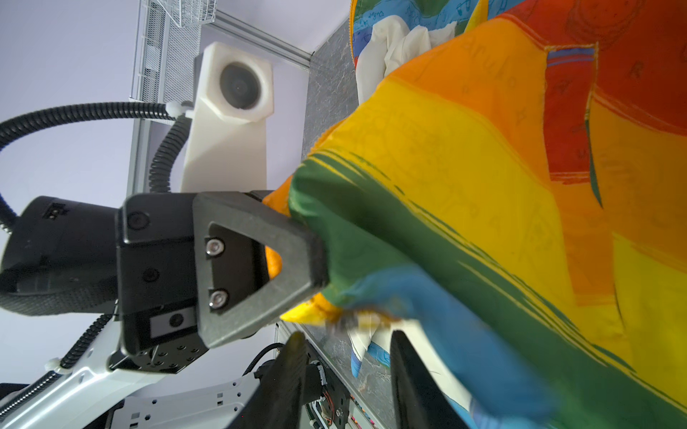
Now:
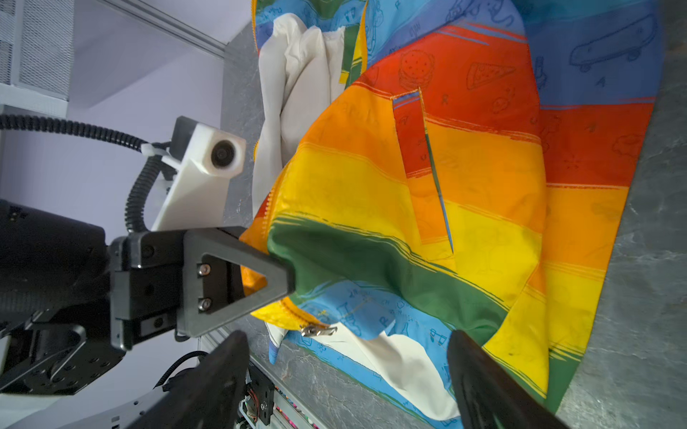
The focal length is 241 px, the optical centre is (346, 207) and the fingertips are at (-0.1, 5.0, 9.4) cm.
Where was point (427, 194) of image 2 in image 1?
[582, 217]
